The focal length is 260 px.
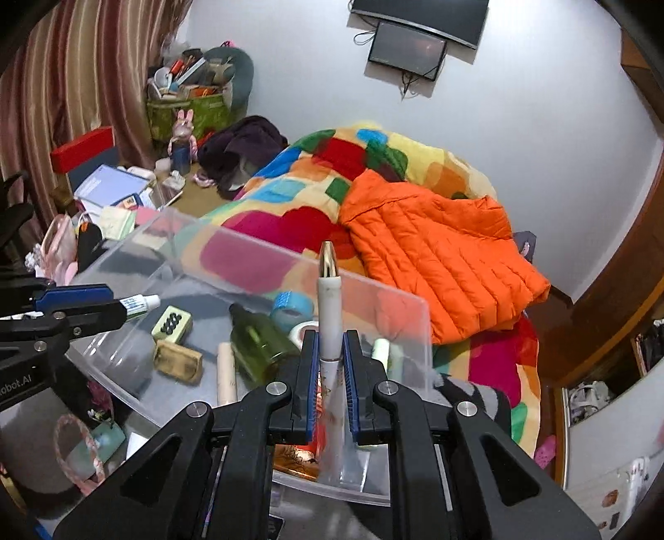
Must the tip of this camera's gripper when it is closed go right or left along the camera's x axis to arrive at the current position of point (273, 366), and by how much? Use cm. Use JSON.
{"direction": "left", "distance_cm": 3.5}

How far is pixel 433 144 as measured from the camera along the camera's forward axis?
1.319 m

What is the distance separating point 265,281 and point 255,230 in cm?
22.0

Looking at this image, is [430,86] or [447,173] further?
[430,86]

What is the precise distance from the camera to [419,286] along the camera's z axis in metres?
0.405

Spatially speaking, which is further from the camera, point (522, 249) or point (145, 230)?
point (522, 249)

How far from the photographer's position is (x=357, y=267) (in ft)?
1.421

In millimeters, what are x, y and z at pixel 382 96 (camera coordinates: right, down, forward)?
(331, -1063, 1231)

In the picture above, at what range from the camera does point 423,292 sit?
40.0 centimetres

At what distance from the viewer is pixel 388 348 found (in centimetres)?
23.0

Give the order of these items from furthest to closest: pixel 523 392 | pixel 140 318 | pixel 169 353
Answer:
pixel 523 392 → pixel 140 318 → pixel 169 353

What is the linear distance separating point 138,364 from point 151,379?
0.75 inches

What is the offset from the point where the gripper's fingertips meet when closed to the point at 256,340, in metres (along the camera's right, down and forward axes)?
(-0.050, 0.009, 0.042)

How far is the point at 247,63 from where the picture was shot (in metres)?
1.194

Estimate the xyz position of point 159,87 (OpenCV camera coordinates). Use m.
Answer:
(-1.134, -1.275, 1.099)

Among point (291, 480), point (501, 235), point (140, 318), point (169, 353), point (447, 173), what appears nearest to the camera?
point (291, 480)

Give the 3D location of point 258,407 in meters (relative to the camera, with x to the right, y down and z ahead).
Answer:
(-0.020, 0.039, 0.068)

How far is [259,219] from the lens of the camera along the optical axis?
0.443m

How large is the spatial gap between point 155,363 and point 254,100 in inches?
72.86

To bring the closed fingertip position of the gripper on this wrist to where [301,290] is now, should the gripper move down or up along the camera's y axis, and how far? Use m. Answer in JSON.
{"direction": "up", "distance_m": 0.023}

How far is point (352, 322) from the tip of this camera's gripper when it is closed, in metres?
0.107

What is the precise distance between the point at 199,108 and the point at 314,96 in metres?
0.723

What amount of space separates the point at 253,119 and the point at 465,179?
812mm

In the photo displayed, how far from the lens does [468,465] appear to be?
0.140 ft

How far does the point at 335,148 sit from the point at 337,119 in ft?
3.150

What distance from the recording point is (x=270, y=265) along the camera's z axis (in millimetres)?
214

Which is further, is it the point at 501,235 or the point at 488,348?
the point at 501,235
